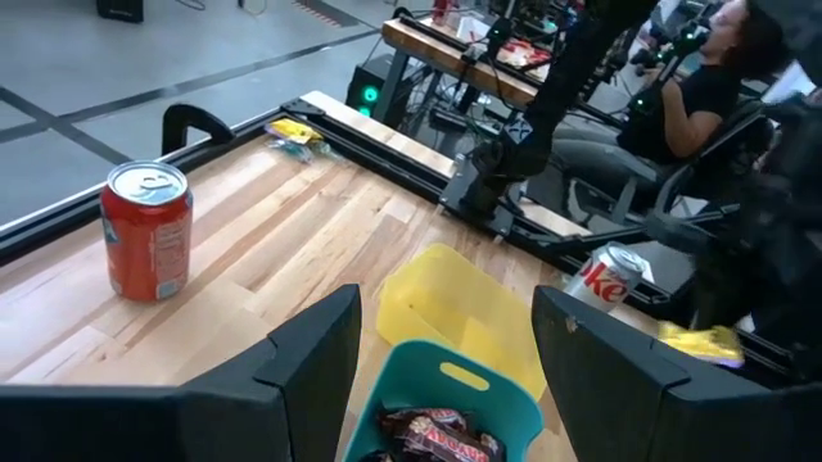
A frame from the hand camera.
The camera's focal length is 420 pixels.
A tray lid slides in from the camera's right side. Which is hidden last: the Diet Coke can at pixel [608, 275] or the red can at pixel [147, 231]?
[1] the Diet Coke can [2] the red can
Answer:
[2] the red can
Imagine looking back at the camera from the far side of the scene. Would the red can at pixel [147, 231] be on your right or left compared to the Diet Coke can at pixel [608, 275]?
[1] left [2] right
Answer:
[2] right
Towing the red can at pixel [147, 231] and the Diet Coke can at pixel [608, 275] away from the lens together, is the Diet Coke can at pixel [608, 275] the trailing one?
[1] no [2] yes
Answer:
[1] no
